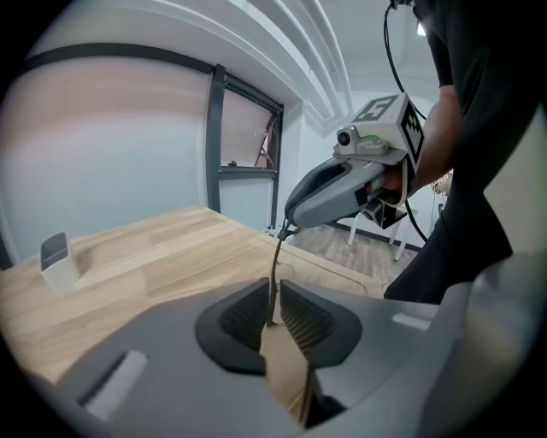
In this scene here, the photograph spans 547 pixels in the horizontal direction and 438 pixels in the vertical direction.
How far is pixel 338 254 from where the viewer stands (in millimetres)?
1645

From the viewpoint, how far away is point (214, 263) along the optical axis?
0.844 ft

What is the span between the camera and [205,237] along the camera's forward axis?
13.92 inches

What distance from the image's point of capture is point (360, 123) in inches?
4.44

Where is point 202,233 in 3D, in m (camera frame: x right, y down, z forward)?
(-0.221, 0.052, 0.372)

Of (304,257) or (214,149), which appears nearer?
(304,257)

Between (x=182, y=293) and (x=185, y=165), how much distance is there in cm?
100.3

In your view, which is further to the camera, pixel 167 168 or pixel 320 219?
pixel 167 168

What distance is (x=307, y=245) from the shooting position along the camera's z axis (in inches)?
72.74

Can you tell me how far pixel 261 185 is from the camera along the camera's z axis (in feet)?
5.328

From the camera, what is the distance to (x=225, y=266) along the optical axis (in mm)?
253

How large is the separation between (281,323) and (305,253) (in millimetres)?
192

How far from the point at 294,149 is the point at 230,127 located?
0.828 meters

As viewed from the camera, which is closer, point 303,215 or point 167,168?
point 303,215

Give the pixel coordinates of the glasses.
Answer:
(275,266)

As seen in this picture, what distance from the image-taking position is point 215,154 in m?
0.949

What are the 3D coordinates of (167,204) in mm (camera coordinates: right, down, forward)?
(-798, -94, 810)

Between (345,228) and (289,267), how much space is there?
2625mm
